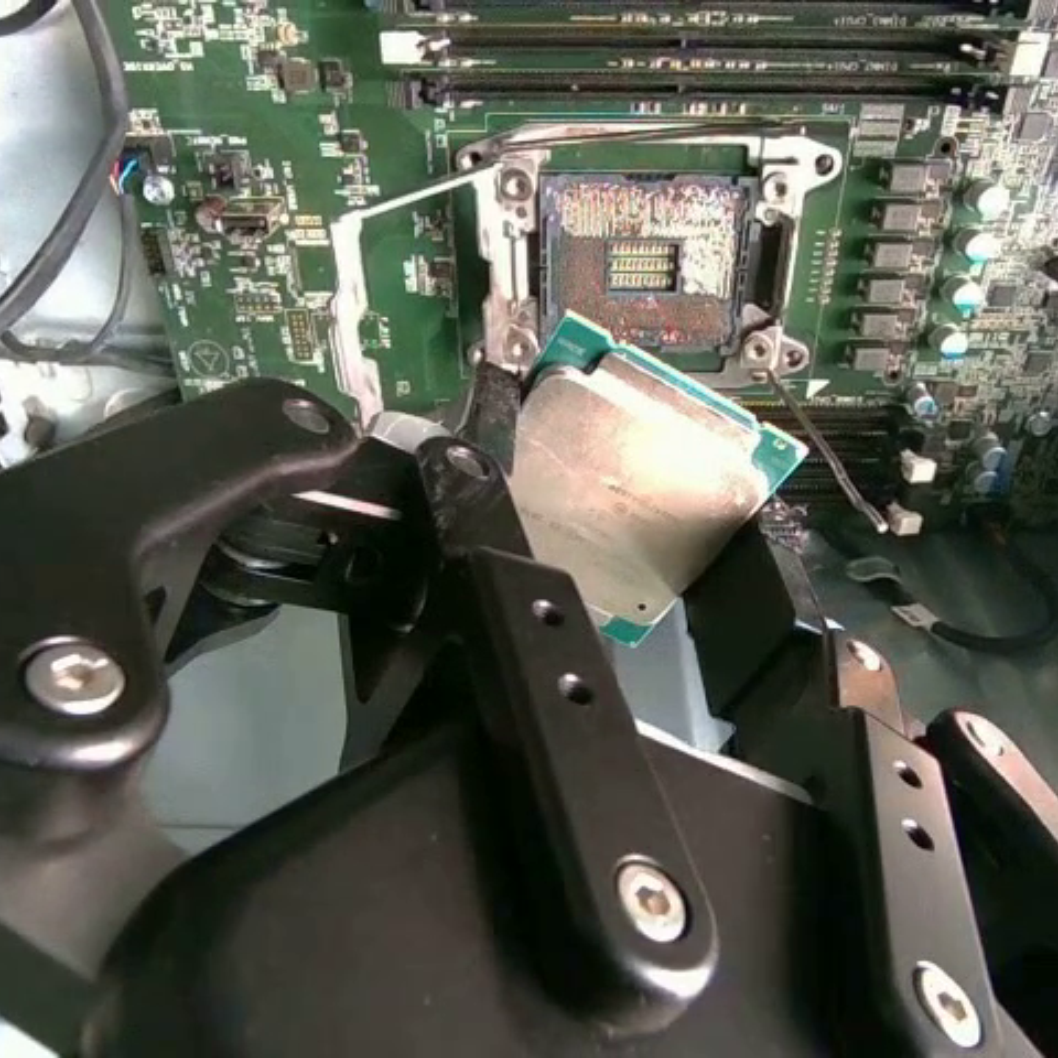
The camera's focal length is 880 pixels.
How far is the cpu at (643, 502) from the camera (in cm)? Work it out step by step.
Real size ~ 3.9 cm
Edges: (517, 427), (720, 548)
Size in the image = sqrt((720 - 517)**2 + (548 - 427)**2) = 236 px
Distance = focal length * real size / size in the image = 880 * 3.9 / 236 = 14.5 cm
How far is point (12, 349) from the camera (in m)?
0.27
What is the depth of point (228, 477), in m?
0.09
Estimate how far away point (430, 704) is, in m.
0.09
